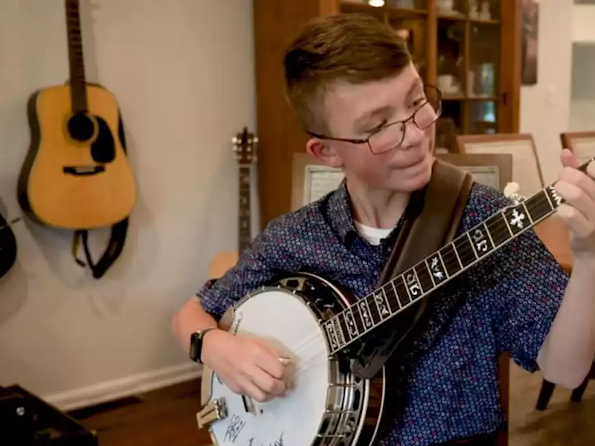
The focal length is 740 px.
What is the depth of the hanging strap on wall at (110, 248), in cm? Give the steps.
Edges: (127, 217), (95, 278)
Actual span ≈ 24.0 cm
Apparent span = √((127 − 95)² + (278 − 217)²) = 69 px
Depth = focal length × actual span / apparent span = 740 × 24.0 / 69 = 257.4 cm
